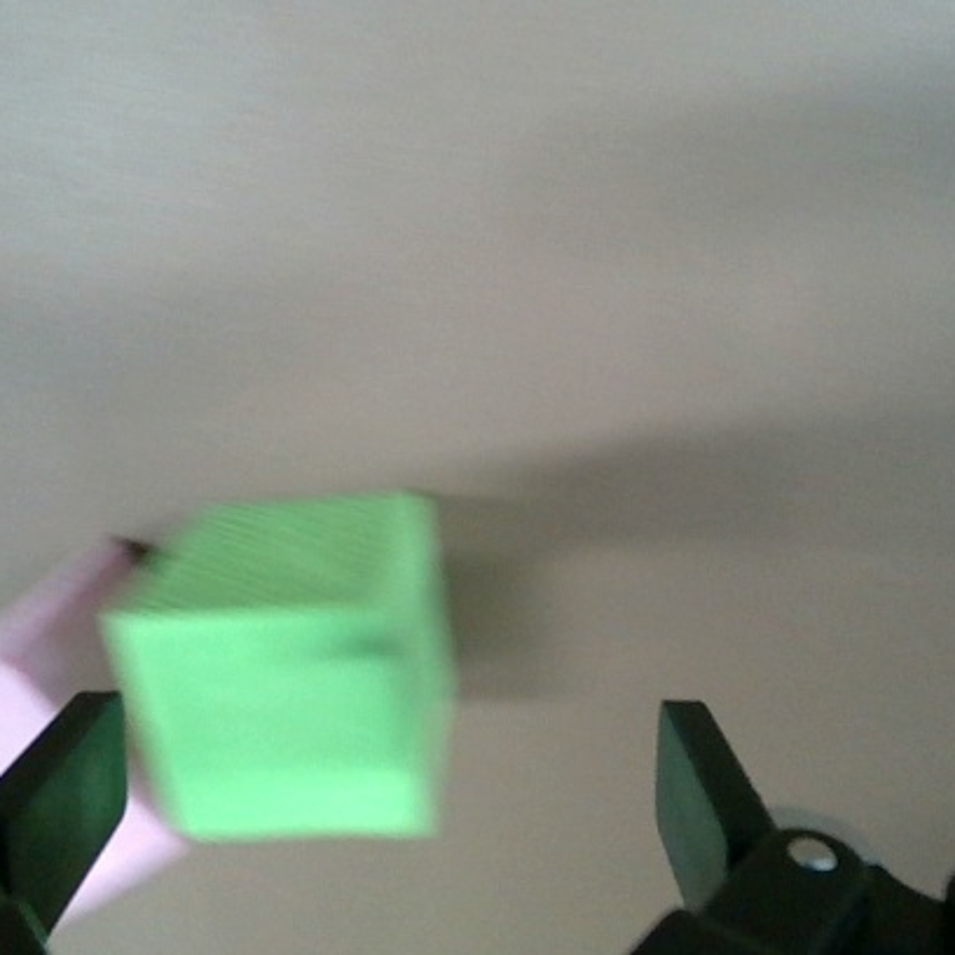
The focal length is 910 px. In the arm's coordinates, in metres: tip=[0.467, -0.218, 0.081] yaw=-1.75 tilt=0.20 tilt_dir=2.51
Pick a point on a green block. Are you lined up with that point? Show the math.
Green block: pixel (291, 701)
Where the gripper would land: (412, 661)
Error right in the picture: about -0.026 m
Error up in the picture: about -0.009 m
Picture right, in the arm's axes = (cos(yaw), sin(yaw)) = (cos(-1.75), sin(-1.75)) = (-0.178, -0.984)
Picture up, in the arm's axes = (-sin(yaw), cos(yaw)) = (0.984, -0.178)
Move = error right * picture right + error up * picture up = -0.026 * (-0.178, -0.984) + (-0.009) * (0.984, -0.178) = (-0.004, 0.027) m
New position = tip + move = (0.467, -0.218) + (-0.004, 0.027) = (0.463, -0.191) m
Distance to move = sqrt((-0.004)^2 + 0.027^2) = 0.027 m
Lined up (within 0.02 m)? 0.027 >= 0.02, so no
